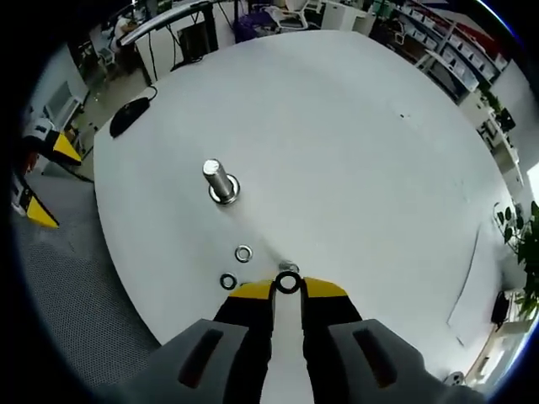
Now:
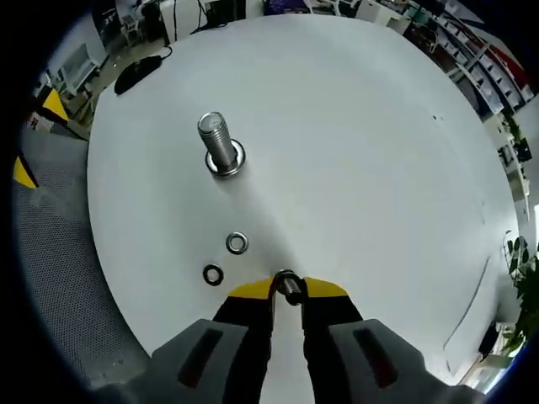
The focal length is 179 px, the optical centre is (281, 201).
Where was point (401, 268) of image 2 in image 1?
[383, 255]
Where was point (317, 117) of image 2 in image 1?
[293, 142]
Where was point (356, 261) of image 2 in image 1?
[341, 255]
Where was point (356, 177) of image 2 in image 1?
[331, 187]
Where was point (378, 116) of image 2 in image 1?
[347, 129]
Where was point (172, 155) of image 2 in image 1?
[178, 190]
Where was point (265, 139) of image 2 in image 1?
[253, 168]
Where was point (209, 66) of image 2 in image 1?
[194, 105]
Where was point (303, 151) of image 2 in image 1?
[285, 173]
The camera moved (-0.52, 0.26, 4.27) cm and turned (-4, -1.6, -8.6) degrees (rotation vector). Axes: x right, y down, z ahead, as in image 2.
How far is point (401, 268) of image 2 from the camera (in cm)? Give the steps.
Match in image 1: (383, 255)
Lens distortion: too large to triangulate
Estimated depth ≈ 15.1 cm
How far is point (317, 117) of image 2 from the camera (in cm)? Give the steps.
Match in image 1: (293, 142)
Lens distortion: too large to triangulate
Estimated depth ≈ 18.6 cm
